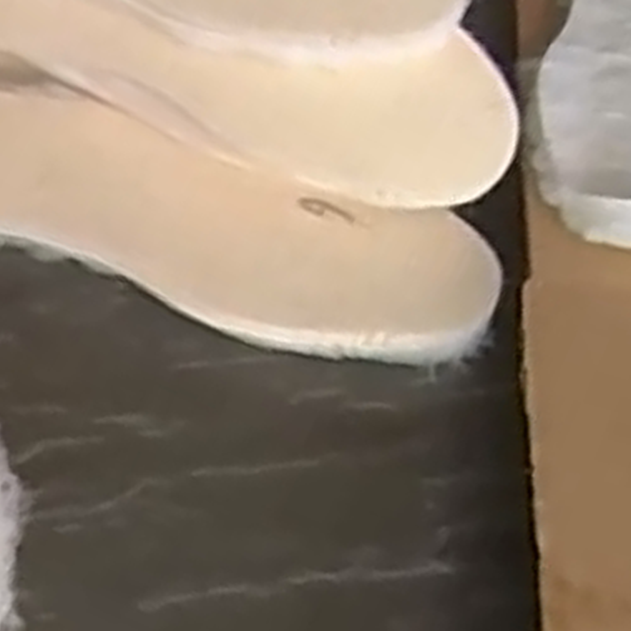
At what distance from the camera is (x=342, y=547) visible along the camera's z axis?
41.8 centimetres

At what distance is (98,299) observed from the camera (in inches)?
19.02

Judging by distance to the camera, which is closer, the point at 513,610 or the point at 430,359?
the point at 513,610

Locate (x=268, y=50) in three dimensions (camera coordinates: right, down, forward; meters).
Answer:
(-0.017, -0.096, 0.457)

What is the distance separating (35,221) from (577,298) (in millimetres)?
202

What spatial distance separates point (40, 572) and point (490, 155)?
0.715ft

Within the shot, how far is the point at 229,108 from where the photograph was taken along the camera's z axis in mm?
470

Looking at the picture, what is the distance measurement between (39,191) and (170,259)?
6.0 centimetres

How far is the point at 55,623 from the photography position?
39.6 cm

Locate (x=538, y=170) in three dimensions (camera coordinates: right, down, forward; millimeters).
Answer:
(86, -56, 489)

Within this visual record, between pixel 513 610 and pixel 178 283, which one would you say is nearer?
pixel 513 610

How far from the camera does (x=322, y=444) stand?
1.458 feet

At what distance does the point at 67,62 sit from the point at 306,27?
0.10m

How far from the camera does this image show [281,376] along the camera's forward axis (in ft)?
1.53

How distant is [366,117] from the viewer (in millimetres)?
466

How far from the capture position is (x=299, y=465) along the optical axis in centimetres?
43.8

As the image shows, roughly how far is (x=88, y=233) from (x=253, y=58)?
90 mm

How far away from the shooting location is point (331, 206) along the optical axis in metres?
0.49

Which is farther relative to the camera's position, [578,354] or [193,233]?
[193,233]

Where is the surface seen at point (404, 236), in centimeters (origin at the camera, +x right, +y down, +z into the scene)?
(3.4, -3.0, 48.5)

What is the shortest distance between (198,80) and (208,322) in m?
0.09
